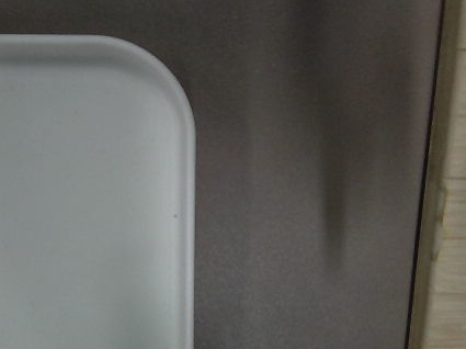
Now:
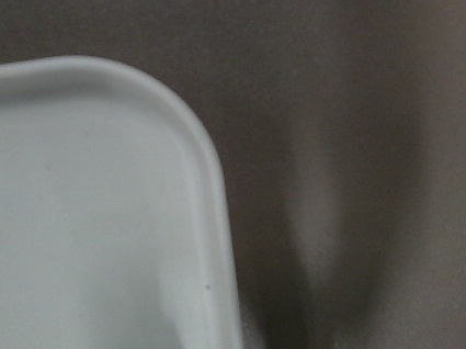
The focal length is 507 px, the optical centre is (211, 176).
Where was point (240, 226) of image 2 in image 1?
[205, 176]
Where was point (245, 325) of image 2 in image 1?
[198, 250]
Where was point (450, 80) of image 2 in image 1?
[366, 94]
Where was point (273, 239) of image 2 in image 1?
[227, 190]
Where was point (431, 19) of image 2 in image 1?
[358, 48]
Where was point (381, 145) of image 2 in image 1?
[312, 132]
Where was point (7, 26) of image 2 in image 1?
[63, 10]
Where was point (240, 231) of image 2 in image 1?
[205, 179]
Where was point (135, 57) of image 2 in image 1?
[148, 44]
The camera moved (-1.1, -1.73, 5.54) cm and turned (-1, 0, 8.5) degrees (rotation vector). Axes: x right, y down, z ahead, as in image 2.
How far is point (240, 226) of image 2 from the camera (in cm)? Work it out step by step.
In image 1: (205, 176)
Lens distortion: small
With the camera's turn undone = (205, 176) rotated by (1, 0, -8.5) degrees = (204, 168)
Parallax in y = 168 − 226 = -58 px
Pixels from centre = 168 − 176 = -8 px
Depth = (focal length × move down − pixels from centre × move ahead) / parallax = (507 × (-1.73) − (-8) × 5.54) / (-58) = (-877.11 − (-44.32)) / (-58) = -832.79 / (-58) = 14.4 cm
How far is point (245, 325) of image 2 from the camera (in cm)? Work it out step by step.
In image 1: (198, 250)
Lens distortion: small
With the camera's turn undone = (198, 250) rotated by (1, 0, -8.5) degrees = (208, 242)
Parallax in y = 242 − 325 = -83 px
Pixels from centre = 242 − 176 = 66 px
Depth = (focal length × move down − pixels from centre × move ahead) / parallax = (507 × (-1.73) − 66 × 5.54) / (-83) = (-877.11 − 365.64) / (-83) = -1242.75 / (-83) = 15.0 cm
